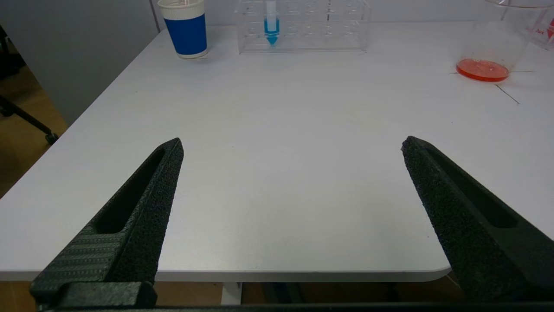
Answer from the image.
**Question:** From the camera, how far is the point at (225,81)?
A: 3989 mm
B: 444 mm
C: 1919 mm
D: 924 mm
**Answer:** B

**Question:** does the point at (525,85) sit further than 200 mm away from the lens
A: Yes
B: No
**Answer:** A

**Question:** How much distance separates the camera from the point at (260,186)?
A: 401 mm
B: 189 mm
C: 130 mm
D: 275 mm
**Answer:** D

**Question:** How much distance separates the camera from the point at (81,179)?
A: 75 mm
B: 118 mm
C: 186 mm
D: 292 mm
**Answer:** D

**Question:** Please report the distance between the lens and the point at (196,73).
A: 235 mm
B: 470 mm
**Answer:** B

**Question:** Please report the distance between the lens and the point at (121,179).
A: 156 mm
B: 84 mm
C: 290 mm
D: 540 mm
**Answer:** C

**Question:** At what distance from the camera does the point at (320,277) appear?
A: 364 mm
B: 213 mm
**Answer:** B

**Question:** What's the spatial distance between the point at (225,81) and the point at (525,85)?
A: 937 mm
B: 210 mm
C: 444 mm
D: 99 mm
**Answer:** C

